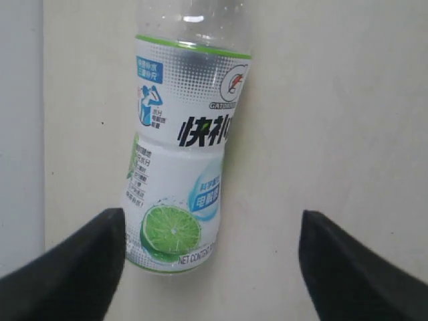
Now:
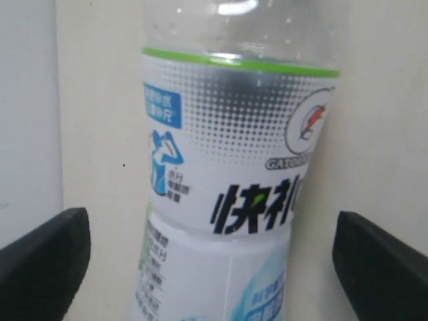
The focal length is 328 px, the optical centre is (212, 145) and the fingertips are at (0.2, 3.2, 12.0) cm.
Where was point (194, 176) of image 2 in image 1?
[168, 111]
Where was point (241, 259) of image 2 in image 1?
[194, 162]
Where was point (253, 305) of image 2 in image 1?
[201, 191]
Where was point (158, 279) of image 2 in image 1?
[143, 177]
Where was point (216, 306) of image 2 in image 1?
[179, 190]
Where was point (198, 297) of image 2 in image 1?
[169, 185]
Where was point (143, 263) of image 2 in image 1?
[132, 172]
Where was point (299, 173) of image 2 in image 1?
[228, 113]
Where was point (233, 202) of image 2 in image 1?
[191, 127]
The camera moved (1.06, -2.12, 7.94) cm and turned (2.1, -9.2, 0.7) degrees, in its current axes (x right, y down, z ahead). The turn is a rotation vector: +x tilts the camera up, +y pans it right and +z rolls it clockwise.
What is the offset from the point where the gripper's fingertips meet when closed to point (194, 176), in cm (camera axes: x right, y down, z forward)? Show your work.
Match in image 1: (168, 111)
Lens distortion: small
Without the rotation = (168, 111) rotated by (-2.1, 9.2, -0.7) degrees = (221, 124)
Parallax in y = 124 − 176 = -52 px
Pixels from centre = 124 − 145 = -21 px
Depth = (focal length × move down − pixels from centre × move ahead) / parallax = (328 × (-2.12) − (-21) × 7.94) / (-52) = (-695.36 − (-166.74)) / (-52) = -528.62 / (-52) = 10.2 cm
Right of the camera = (x − centre x) × depth / focal length = (194 − 212) × 10.2 / 328 = -0.6 cm
Down from the camera = (y − centre y) × depth / focal length = (176 − 145) × 10.2 / 328 = 1.0 cm
From the fingertips = (right, down, depth) − fingertips = (-0.6, 1.0, 10.2) − (0.2, 3.2, 12.0) = (-0.8, -2.2, -1.8) cm
Is that point where the fingertips would close? no
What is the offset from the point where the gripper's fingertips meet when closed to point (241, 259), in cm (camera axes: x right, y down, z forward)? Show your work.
Match in image 1: (194, 162)
Lens distortion: small
Without the rotation = (194, 162) rotated by (-2.1, 9.2, -0.7) degrees = (247, 174)
Parallax in y = 174 − 259 = -85 px
Pixels from centre = 174 − 145 = 29 px
Depth = (focal length × move down − pixels from centre × move ahead) / parallax = (328 × (-2.12) − 29 × 7.94) / (-85) = (-695.36 − 230.26) / (-85) = -925.62 / (-85) = 10.9 cm
Right of the camera = (x − centre x) × depth / focal length = (241 − 212) × 10.9 / 328 = 1.0 cm
Down from the camera = (y − centre y) × depth / focal length = (259 − 145) × 10.9 / 328 = 3.8 cm
From the fingertips = (right, down, depth) − fingertips = (1.0, 3.8, 10.9) − (0.2, 3.2, 12.0) = (0.8, 0.6, -1.1) cm
Is that point where the fingertips would close? yes
